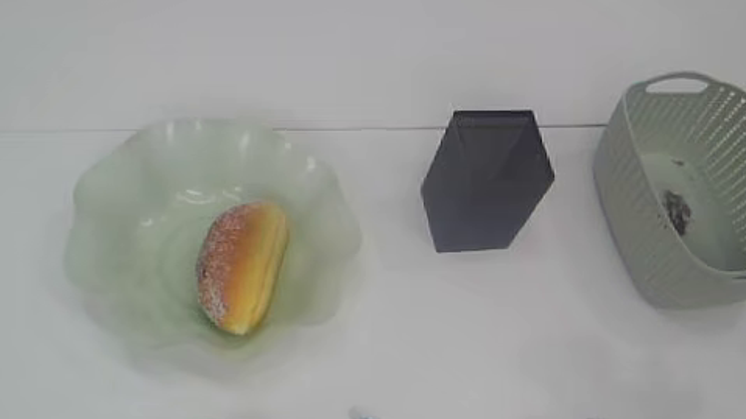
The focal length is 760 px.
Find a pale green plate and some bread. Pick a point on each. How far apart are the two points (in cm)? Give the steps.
Pale green plate: at (148, 201), depth ≈ 62.9 cm
Bread: at (246, 240), depth ≈ 58.0 cm
Gap across the image ≈ 9.5 cm
Depth gap = 62.9 - 58.0 = 4.9 cm
Straight-line distance = √(gap across the image² + depth gap²) = √(9.5² + 4.9²) = 10.7 cm
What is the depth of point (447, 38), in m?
0.824
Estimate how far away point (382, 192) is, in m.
0.708
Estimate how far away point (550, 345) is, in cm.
66.6
